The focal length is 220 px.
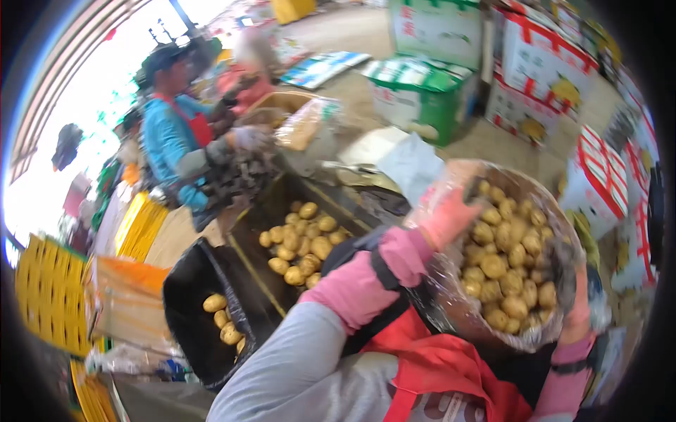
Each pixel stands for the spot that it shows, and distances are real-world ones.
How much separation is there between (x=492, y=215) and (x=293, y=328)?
54.4 cm

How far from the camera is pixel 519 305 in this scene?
355mm

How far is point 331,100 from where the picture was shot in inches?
34.17

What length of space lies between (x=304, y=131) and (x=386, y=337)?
0.70 metres

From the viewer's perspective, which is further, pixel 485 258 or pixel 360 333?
pixel 485 258

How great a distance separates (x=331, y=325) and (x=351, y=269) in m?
0.09

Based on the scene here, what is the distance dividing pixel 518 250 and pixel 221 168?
42.51 inches

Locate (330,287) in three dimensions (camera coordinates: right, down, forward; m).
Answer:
(-0.006, 0.105, 0.309)

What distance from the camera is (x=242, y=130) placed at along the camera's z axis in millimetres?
603

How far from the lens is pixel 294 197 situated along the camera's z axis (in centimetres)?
97.1

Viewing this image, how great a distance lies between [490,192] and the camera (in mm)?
529

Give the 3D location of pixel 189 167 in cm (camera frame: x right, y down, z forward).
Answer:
(-48.9, -16.4, 59.5)

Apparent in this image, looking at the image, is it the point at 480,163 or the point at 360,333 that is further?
the point at 480,163

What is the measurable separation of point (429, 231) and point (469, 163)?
36.1cm

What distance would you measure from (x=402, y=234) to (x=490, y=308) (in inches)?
15.50

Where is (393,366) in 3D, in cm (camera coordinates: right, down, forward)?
(8.4, 21.4, 24.6)

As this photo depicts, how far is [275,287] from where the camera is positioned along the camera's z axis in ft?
3.26

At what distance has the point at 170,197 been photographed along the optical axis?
2.593ft

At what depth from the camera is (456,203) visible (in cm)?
29.0

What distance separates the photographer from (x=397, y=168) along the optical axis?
0.80m
